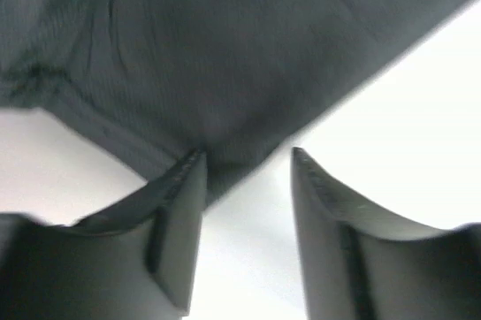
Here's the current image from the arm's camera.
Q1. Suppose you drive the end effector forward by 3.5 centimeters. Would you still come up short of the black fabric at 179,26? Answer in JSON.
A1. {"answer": false}

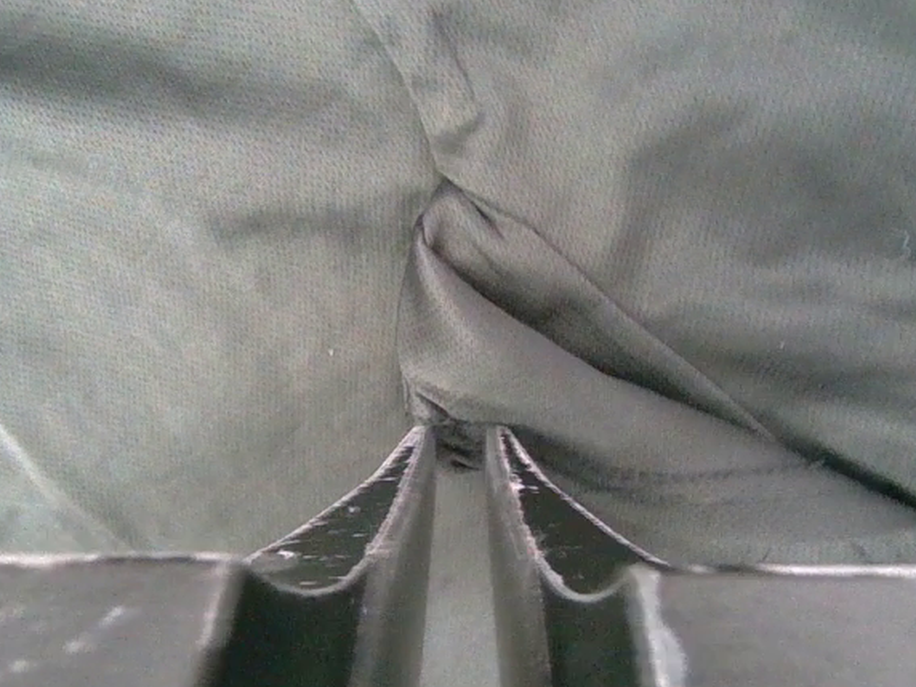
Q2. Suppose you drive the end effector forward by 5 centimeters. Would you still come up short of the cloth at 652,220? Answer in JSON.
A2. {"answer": false}

